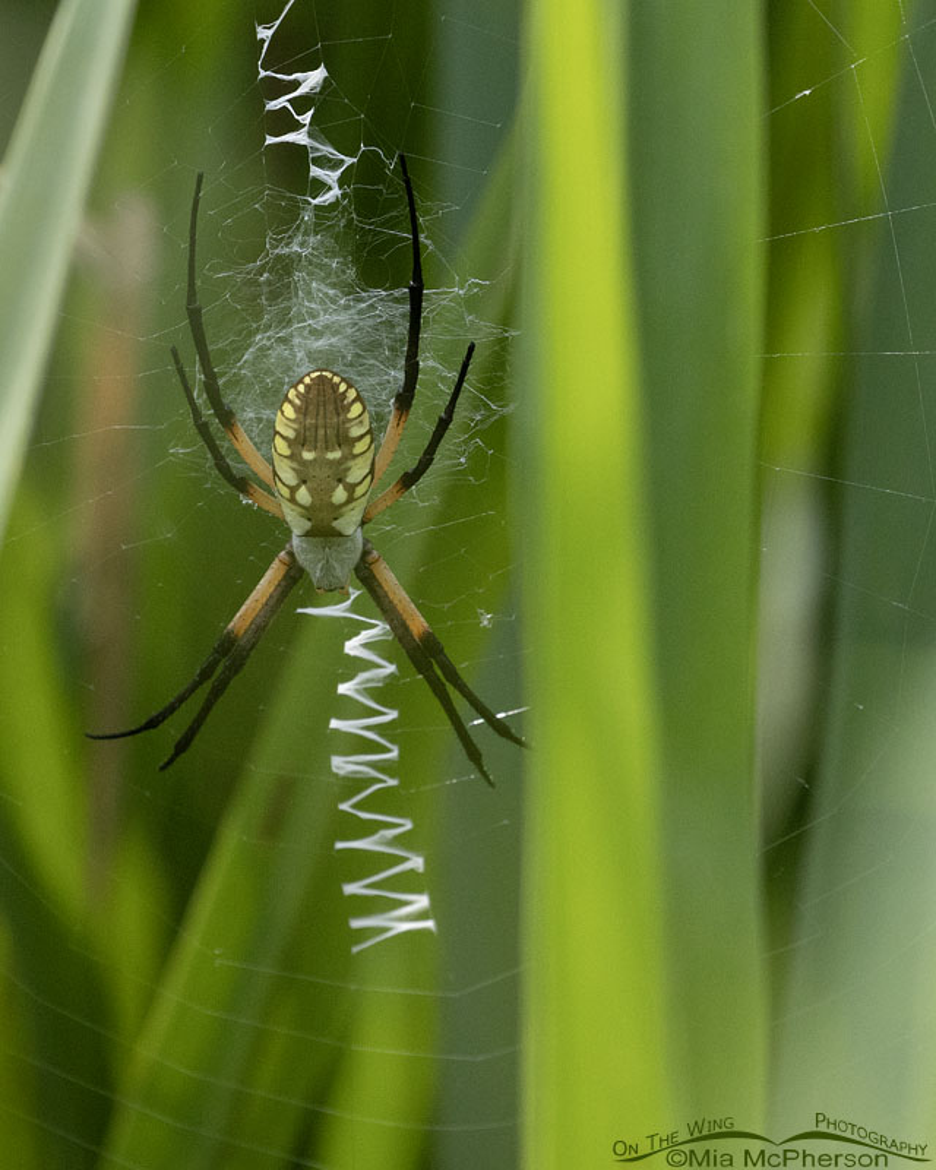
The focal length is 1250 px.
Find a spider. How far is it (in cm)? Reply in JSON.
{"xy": [321, 506], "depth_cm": 13.0}
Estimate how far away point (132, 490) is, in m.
0.130
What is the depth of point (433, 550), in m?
0.121
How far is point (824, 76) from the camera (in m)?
0.110
